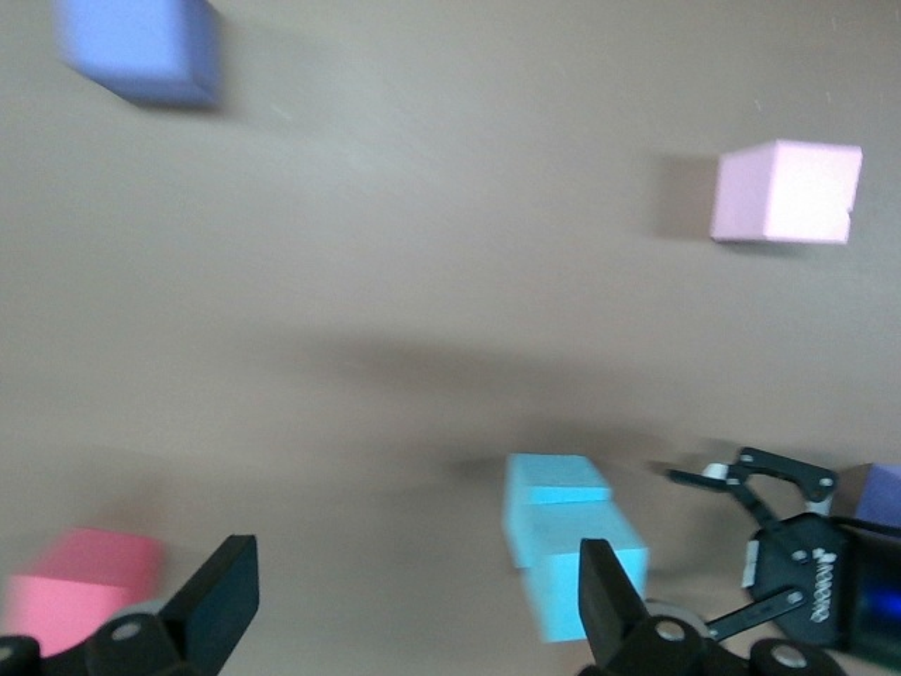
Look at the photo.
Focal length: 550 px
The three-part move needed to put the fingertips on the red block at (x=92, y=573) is 23.3 cm to the left, 10.9 cm down and 18.9 cm forward.
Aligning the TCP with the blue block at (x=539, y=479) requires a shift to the right.
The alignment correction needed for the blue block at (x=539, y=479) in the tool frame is 7.1 cm to the right and 5.5 cm down.
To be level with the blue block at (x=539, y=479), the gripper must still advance 22.4 cm.
